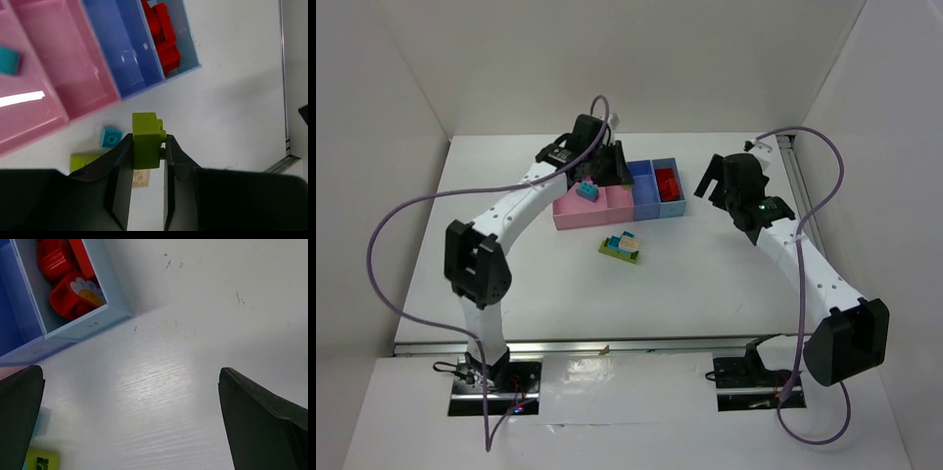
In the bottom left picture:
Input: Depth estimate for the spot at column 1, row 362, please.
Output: ~32.8 centimetres
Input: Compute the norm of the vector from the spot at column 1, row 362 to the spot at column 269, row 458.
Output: ~30.3 centimetres
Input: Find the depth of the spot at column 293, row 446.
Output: ~7.8 centimetres
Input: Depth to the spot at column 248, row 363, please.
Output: ~33.2 centimetres
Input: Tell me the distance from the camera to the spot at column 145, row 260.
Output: ~36.3 centimetres
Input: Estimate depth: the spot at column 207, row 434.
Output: ~34.2 centimetres
